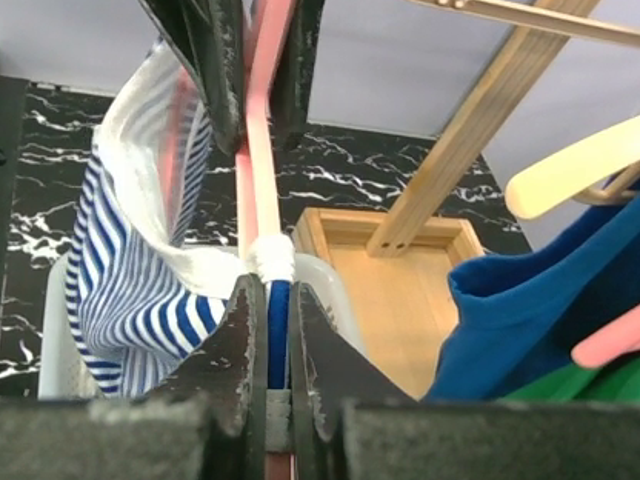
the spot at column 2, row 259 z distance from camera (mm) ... 580
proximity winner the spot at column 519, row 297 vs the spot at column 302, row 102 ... spot at column 302, row 102
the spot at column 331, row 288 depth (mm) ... 576
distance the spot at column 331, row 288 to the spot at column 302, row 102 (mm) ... 399
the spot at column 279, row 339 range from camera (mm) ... 125
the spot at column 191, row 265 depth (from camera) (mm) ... 169
